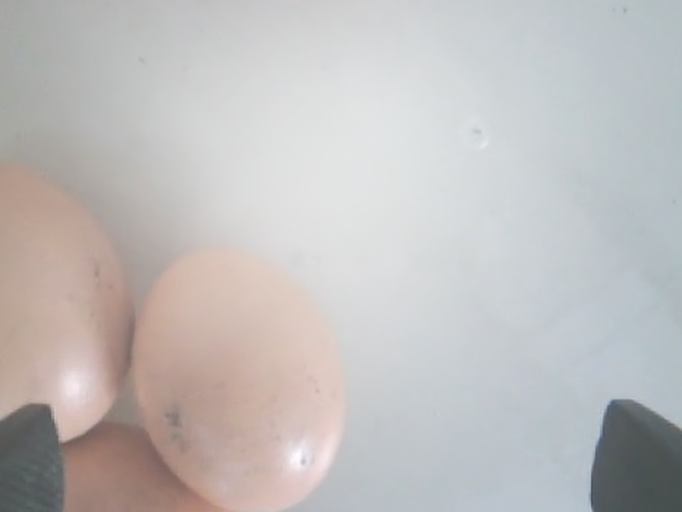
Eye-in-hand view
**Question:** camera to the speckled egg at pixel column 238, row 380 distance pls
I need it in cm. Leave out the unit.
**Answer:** 13.1

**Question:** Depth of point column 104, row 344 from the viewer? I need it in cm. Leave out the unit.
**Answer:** 13.8

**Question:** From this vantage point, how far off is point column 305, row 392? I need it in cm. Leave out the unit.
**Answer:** 13.3

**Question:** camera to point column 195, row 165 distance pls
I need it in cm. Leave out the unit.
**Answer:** 16.2

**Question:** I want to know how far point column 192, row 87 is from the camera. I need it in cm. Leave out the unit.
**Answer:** 15.7

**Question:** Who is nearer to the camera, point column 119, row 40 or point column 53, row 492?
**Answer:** point column 53, row 492

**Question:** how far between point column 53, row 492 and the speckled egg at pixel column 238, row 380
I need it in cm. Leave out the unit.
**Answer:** 3.5

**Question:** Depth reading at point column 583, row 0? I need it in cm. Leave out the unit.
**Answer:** 15.9

